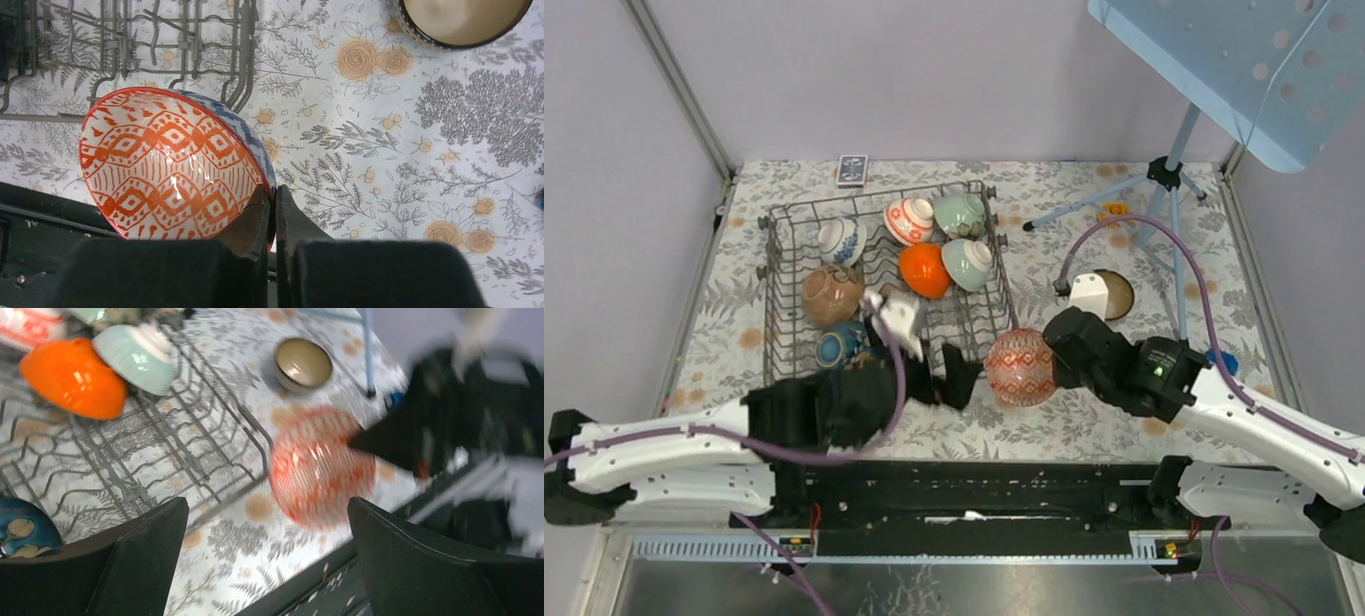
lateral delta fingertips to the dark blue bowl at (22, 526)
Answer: left: 8.9 in
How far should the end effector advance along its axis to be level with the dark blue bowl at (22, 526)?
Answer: about 1.4 in
